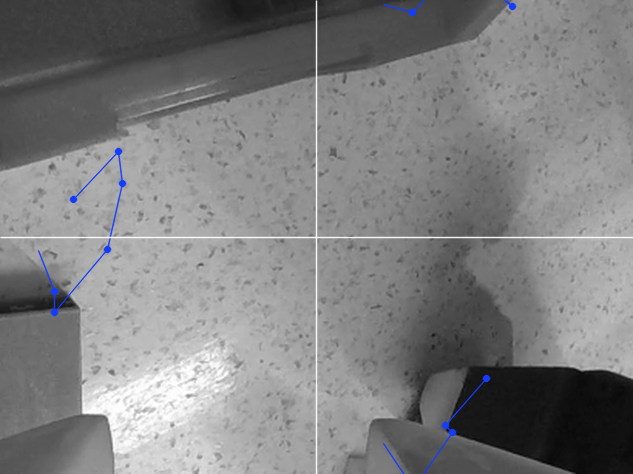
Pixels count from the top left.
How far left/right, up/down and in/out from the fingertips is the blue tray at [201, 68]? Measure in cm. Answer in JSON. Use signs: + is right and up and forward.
{"right_cm": -0.9, "up_cm": 4.2, "forward_cm": 7.7}

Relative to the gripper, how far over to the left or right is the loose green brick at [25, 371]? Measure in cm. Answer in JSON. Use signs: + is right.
{"right_cm": -6.2}

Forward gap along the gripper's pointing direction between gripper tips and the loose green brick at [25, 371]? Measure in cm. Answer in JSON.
{"value_cm": 6.8}

